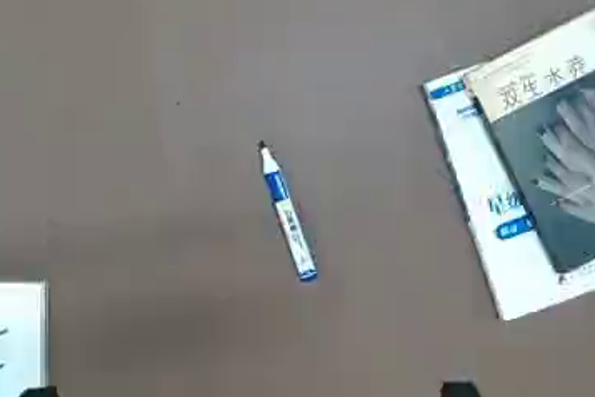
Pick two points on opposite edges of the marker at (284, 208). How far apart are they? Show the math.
Real size ≈ 13.7 cm
Edge pixels: (261, 143), (310, 281)
Apparent size = √((310 - 261)² + (281 - 143)²) = 146 px
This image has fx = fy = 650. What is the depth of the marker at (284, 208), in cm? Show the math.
Distance from the camera = focal length × real size / apparent size = 650 × 13.7 / 146 = 61.0 cm
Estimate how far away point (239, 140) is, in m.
0.607
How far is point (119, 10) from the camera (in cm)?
60.0
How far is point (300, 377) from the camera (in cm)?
61.5
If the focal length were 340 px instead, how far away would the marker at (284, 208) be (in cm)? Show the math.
Distance from the camera = focal length × real size / apparent size = 340 × 13.7 / 146 = 31.9 cm
